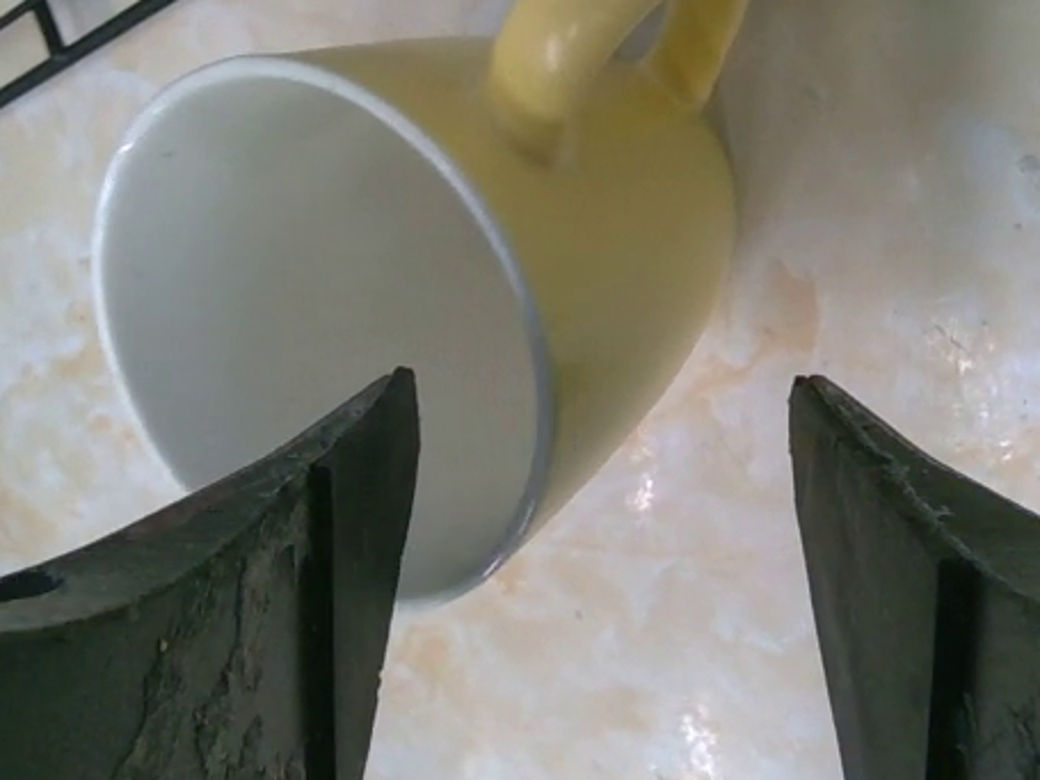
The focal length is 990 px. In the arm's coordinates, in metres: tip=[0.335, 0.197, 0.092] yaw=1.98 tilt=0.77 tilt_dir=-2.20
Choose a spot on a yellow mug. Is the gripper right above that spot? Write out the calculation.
Yellow mug: pixel (632, 241)
Where the gripper would land: (603, 394)
Offset right in the picture ≈ 0.003 m
Offset up in the picture ≈ 0.024 m
Picture right, in the arm's axes = (cos(yaw), sin(yaw)) = (cos(1.98), sin(1.98)) = (-0.398, 0.917)
Picture up, in the arm's axes = (-sin(yaw), cos(yaw)) = (-0.917, -0.398)
Move = offset right * picture right + offset up * picture up = 0.003 * (-0.398, 0.917) + 0.024 * (-0.917, -0.398) = (-0.023, -0.007) m
New position = tip + move = (0.335, 0.197) + (-0.023, -0.007) = (0.312, 0.190) m
Distance to move = sqrt((-0.023)^2 + (-0.007)^2) = 0.024 m
Lined up (within 0.02 m)? 0.024 >= 0.02, so no
